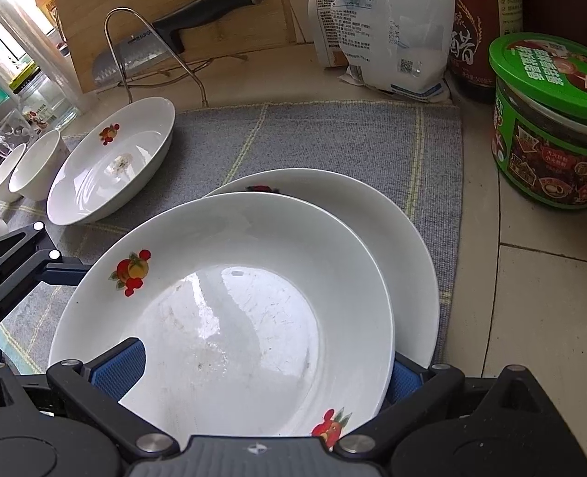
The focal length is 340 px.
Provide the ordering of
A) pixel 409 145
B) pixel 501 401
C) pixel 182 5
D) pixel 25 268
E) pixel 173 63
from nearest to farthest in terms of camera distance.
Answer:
pixel 501 401 → pixel 25 268 → pixel 409 145 → pixel 182 5 → pixel 173 63

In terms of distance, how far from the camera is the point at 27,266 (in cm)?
16.3

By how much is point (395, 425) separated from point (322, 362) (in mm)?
80

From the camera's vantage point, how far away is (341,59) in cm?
31.0

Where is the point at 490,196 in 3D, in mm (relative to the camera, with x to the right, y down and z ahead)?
(129, -29, 197)

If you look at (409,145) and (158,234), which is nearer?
(158,234)

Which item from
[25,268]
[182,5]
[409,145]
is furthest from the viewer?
[182,5]

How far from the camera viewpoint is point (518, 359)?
0.469ft

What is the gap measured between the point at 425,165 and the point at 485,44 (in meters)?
0.11

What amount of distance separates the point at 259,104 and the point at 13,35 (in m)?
0.48

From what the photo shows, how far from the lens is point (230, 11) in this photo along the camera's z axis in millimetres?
266

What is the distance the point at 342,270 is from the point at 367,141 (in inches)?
5.61

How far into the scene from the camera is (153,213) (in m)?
0.29

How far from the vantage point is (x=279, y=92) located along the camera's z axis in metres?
0.33

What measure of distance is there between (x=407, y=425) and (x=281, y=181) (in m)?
0.17

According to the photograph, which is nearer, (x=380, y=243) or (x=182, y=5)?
(x=380, y=243)

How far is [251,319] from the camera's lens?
16.6 cm

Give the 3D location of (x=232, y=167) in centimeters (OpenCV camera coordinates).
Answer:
(-5.1, -6.0, 28.4)

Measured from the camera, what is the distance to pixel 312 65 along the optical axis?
0.34 metres

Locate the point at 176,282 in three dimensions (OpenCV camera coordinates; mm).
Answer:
(-65, 24, 184)

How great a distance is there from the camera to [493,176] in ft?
0.67

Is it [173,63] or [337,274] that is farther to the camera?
[173,63]

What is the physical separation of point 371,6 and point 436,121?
0.10 metres
